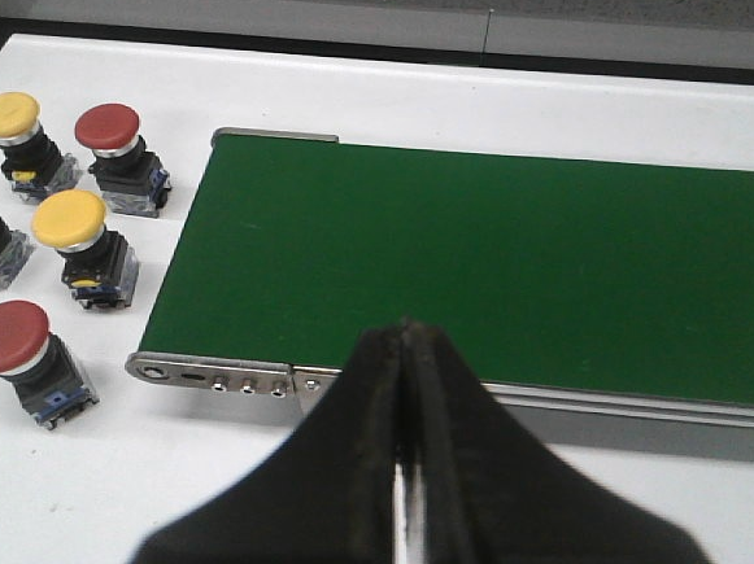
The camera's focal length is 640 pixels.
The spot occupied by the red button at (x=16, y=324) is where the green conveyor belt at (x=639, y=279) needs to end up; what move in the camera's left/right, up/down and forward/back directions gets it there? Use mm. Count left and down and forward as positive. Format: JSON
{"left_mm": 310, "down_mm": 19, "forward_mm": -28}

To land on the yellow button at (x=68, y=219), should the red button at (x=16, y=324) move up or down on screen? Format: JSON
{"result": "up"}

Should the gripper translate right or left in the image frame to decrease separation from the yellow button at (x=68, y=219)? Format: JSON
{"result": "left"}

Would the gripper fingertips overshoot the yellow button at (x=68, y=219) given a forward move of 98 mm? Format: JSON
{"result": false}

